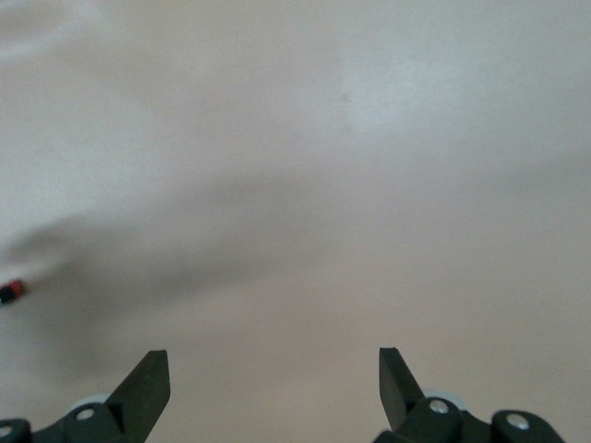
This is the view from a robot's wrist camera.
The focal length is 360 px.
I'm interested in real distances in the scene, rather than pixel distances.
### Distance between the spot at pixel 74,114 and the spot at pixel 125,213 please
6 inches.

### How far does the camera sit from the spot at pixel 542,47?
18 inches.

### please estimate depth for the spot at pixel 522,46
18 inches.

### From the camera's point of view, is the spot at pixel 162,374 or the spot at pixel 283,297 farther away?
The spot at pixel 283,297.

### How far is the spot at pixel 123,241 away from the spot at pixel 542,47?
25 inches.

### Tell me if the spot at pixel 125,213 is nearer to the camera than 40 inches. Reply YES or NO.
YES.

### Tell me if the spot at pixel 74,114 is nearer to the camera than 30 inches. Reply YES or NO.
YES.

